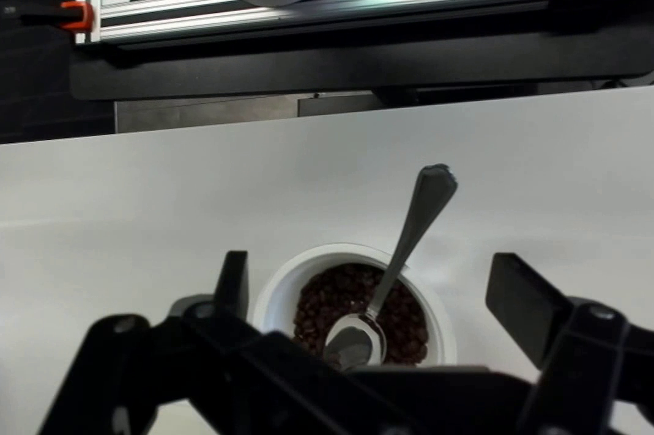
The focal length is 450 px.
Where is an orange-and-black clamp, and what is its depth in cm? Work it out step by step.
Position in the image: (71, 15)
Edge pixels: (2, 16), (93, 16)
Apparent span = 93 - 2 = 91 px
Physical span ≈ 10.5 cm
Distance = focal length * physical span / apparent span = 450 * 10.5 / 91 = 51.9 cm
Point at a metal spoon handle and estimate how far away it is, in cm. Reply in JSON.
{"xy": [435, 185], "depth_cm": 28.0}
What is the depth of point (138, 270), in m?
0.48
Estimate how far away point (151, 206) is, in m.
0.47
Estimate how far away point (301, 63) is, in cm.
44.1
